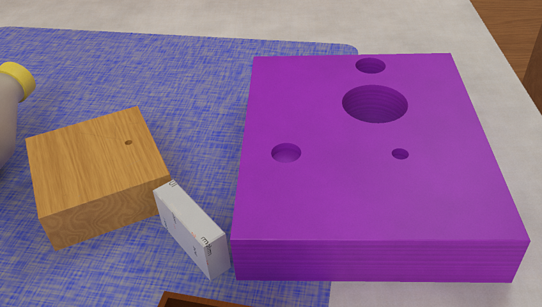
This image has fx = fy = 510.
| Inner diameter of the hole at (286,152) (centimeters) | 2 |
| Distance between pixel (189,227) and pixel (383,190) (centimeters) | 11 |
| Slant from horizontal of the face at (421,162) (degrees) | 0 |
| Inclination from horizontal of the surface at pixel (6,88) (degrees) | 56 |
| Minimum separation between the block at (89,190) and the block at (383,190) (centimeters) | 4 |
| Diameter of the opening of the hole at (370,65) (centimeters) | 2 |
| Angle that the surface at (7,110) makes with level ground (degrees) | 76 |
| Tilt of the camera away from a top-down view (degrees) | 49 |
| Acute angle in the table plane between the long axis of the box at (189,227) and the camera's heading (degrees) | 36 |
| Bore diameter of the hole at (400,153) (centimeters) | 1 |
